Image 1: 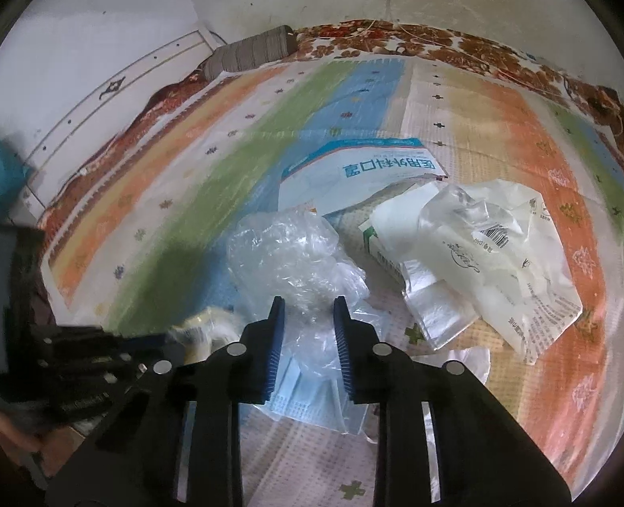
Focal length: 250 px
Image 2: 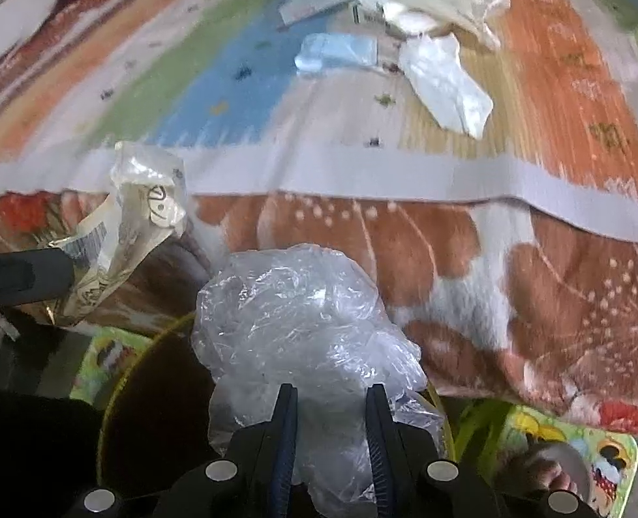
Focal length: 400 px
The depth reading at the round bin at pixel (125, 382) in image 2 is 10.2 inches.
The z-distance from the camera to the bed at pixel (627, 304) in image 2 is 7.9 inches.
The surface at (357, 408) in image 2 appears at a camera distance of 4.4 inches.
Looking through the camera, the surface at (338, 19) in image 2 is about 15.9 inches away.
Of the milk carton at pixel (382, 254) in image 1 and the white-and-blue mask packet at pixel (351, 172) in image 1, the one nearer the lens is the milk carton.
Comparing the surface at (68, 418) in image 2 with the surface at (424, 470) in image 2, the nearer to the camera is the surface at (424, 470) in image 2.
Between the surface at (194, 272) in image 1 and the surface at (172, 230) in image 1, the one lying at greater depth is the surface at (172, 230) in image 1.
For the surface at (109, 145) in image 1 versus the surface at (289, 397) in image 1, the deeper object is the surface at (109, 145) in image 1.
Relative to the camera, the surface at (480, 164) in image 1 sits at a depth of 8.7 inches.
